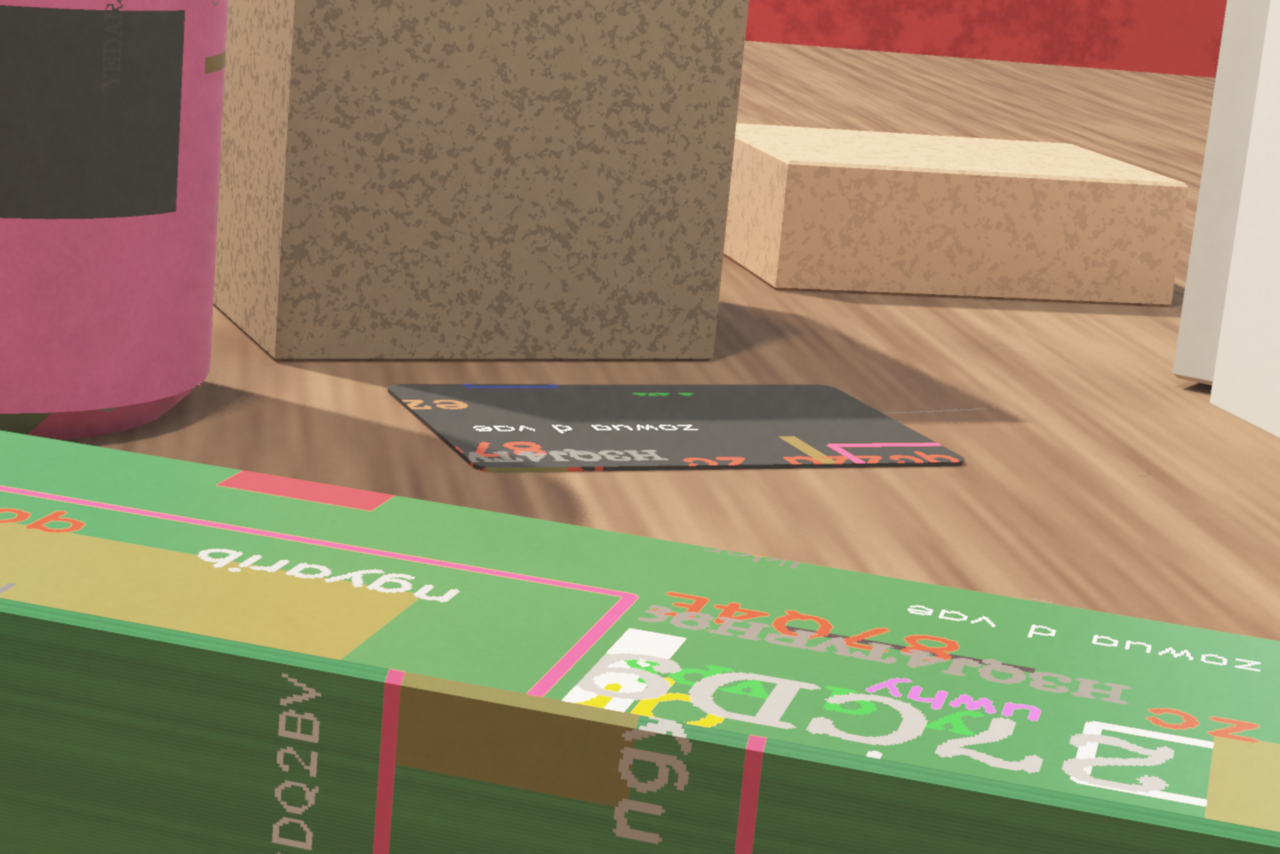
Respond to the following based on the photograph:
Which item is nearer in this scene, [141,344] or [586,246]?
[141,344]

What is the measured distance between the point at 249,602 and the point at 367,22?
0.798 feet

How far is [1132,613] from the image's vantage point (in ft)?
1.07

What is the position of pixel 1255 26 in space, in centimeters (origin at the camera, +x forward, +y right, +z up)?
(45.8, 11.7, 7.6)

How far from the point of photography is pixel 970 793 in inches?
6.62

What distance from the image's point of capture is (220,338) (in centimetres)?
44.3

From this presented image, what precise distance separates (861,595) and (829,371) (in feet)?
0.85

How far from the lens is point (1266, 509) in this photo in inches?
15.36

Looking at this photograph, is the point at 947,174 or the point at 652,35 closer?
the point at 652,35

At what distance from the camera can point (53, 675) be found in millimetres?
186

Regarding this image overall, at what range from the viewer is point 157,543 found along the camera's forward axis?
20.4 cm

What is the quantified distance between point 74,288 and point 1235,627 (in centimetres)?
17.3

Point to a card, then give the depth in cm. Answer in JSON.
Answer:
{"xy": [664, 427], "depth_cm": 40.4}

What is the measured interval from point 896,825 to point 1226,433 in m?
0.29

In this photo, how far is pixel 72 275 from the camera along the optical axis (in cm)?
35.3

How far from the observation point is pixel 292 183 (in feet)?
1.38

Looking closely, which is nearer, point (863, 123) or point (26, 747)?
point (26, 747)

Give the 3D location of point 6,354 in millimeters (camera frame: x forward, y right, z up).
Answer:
(351, -92, 11)
